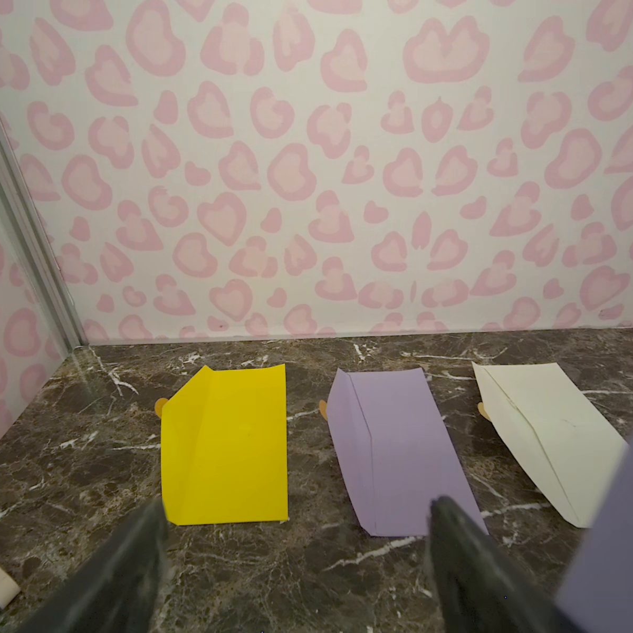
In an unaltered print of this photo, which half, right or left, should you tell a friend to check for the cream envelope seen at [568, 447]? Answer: Right
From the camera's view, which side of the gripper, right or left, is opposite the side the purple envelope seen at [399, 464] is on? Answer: Left
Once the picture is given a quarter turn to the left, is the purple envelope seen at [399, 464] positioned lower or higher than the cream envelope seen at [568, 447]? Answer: Lower
